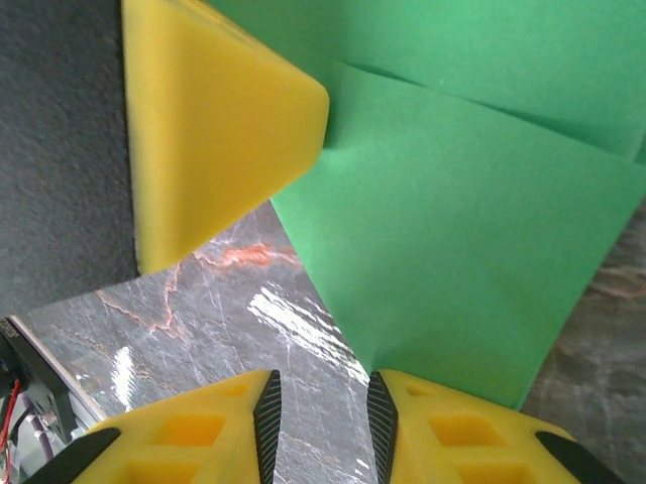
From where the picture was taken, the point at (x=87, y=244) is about 0.049 meters away.
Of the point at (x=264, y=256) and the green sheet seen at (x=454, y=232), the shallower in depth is the green sheet seen at (x=454, y=232).
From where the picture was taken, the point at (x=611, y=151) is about 0.052 meters away.
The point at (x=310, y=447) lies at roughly 0.120 meters from the camera.
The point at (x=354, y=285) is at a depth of 0.086 meters.
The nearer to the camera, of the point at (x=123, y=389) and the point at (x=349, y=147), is the point at (x=349, y=147).
